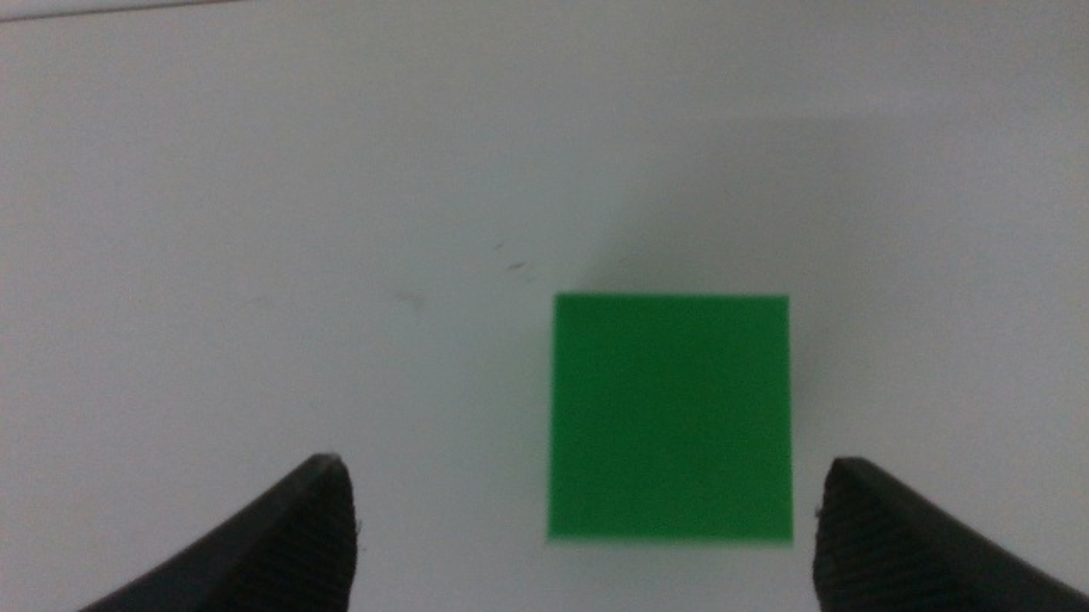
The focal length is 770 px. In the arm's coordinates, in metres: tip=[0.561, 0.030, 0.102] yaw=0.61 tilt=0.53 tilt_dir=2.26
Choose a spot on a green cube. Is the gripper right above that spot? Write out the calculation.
Green cube: pixel (671, 362)
Where the gripper would land: (585, 492)
Gap right in the picture ≈ 0.018 m
Gap up in the picture ≈ 0.027 m
Picture right, in the arm's axes = (cos(yaw), sin(yaw)) = (cos(0.61), sin(0.61)) = (0.820, 0.573)
Picture up, in the arm's axes = (-sin(yaw), cos(yaw)) = (-0.573, 0.820)
Move = gap right × picture right + gap up × picture up = 0.018 × (0.820, 0.573) + 0.027 × (-0.573, 0.820) = (-0.001, 0.032) m
Target = tip + move = (0.561, 0.030) + (-0.001, 0.032) = (0.560, 0.062) m
Distance to move = √((-0.001)² + 0.032²) = 0.032 m
Lined up (within 0.02 m)? 0.032 ≥ 0.02, so no
